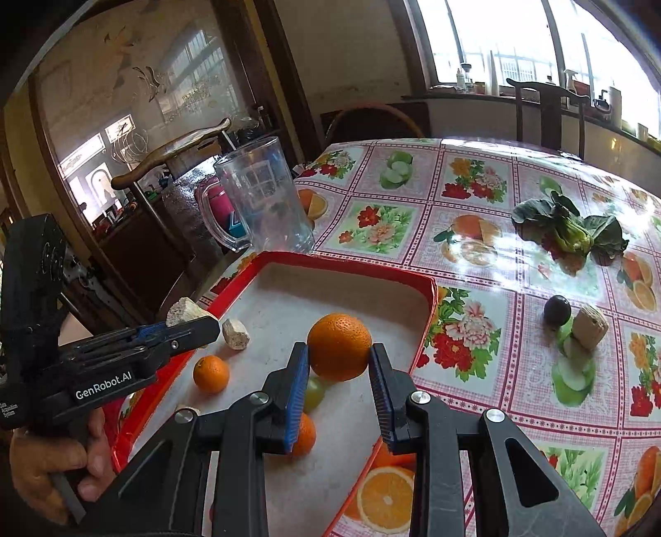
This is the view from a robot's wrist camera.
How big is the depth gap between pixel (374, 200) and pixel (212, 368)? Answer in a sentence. Pixel (374, 200) sits 16.1 centimetres further back.
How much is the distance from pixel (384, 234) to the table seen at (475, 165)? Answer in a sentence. My estimate is 19.2 centimetres.
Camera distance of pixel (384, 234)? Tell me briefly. 30.7 centimetres or so.
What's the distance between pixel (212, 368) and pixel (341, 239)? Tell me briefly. Around 21.9 centimetres, point to point.
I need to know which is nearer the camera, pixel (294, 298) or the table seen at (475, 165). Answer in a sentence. Pixel (294, 298) is the nearer one.
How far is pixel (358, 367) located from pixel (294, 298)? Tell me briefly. Roughly 15.5 centimetres in a straight line.
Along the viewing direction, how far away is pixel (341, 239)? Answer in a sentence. I'd say 32.7 centimetres.
